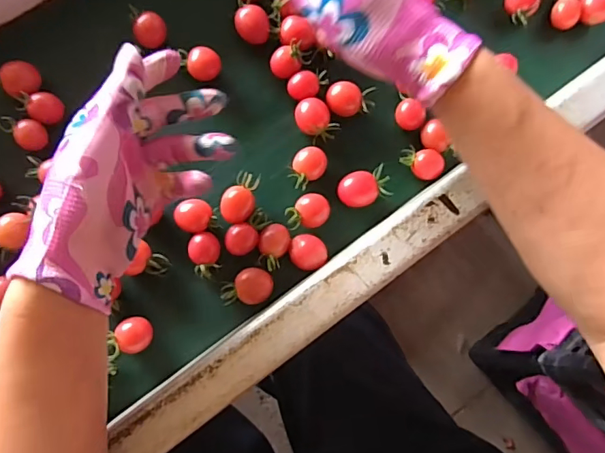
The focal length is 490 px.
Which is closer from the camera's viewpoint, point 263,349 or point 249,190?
point 263,349

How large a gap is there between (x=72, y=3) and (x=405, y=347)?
75.7 cm

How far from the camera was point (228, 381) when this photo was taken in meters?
0.310

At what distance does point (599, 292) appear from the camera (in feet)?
0.979

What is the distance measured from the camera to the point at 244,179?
1.198 ft

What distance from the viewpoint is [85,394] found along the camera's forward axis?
0.260 meters

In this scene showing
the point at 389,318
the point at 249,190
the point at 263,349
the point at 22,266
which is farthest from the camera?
the point at 389,318

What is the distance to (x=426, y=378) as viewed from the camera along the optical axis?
35.67 inches

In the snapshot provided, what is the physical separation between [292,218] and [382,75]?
0.128 m

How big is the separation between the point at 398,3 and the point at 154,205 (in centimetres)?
19.3

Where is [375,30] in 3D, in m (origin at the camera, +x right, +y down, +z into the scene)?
(0.041, -0.112, 0.280)

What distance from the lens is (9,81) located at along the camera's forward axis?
0.349 m

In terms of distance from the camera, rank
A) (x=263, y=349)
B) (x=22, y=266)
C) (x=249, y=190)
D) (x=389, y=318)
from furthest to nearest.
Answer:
1. (x=389, y=318)
2. (x=249, y=190)
3. (x=263, y=349)
4. (x=22, y=266)

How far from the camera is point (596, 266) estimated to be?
292mm

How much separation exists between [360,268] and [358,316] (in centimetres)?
21.7

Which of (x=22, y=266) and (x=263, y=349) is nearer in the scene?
(x=22, y=266)

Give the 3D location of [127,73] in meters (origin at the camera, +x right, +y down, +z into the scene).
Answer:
(-0.093, -0.081, 0.250)

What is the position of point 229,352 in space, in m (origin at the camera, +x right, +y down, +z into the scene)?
(-0.048, 0.082, 0.313)

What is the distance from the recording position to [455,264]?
0.923 m

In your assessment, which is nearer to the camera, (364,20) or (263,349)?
(364,20)

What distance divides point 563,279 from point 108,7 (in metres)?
0.408

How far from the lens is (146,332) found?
0.344m
